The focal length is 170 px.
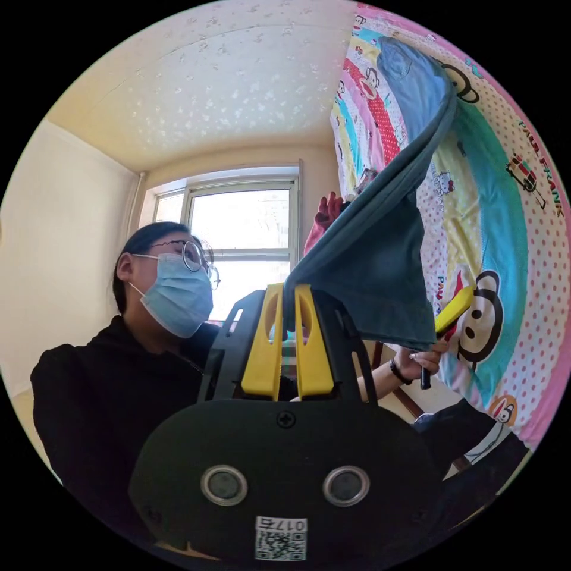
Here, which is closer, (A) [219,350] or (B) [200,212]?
(A) [219,350]

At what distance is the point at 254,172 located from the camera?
1311mm

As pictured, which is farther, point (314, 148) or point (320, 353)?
point (314, 148)

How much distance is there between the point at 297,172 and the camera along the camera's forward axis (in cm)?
130.0

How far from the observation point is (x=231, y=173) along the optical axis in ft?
4.31

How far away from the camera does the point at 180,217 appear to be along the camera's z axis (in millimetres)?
1473

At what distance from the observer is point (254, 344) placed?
0.08 m

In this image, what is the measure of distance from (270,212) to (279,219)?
110 mm

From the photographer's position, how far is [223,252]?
4.876 ft

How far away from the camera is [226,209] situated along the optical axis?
1.48 meters

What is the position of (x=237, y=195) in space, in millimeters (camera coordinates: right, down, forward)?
(-481, -968, 1465)

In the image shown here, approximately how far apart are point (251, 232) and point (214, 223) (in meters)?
0.41

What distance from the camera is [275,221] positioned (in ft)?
4.83

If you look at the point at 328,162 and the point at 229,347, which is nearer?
the point at 229,347

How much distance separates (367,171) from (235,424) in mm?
767

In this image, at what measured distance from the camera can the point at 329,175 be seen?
1200 millimetres

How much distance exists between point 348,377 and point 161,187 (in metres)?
2.25

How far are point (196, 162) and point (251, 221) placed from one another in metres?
0.90

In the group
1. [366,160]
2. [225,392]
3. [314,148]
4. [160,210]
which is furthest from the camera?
[160,210]

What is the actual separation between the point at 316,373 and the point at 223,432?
1.66 inches

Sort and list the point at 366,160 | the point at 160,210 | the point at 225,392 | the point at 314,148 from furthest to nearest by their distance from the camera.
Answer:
the point at 160,210 → the point at 314,148 → the point at 366,160 → the point at 225,392

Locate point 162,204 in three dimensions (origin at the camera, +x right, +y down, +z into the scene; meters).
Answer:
(-1.495, -1.066, 1.528)

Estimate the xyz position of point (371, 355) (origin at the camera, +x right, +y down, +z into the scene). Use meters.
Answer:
(0.845, 0.616, 1.428)
